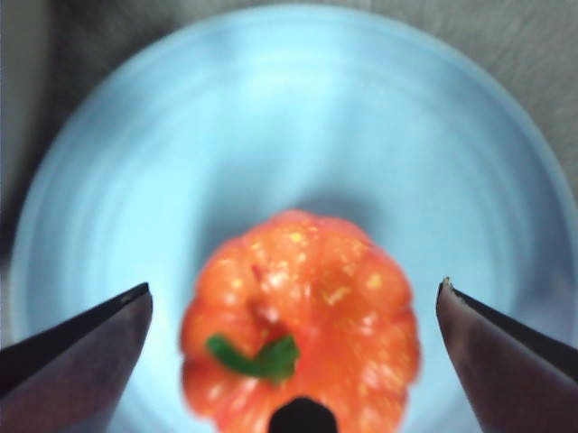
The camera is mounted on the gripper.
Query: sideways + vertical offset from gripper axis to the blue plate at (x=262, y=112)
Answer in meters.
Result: Left by 0.014 meters and up by 0.051 meters.
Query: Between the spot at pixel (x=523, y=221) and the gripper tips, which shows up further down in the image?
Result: The gripper tips.
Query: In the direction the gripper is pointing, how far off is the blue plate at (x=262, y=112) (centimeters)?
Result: 6.1 centimeters.
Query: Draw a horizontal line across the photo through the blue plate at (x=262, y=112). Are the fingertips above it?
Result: No.
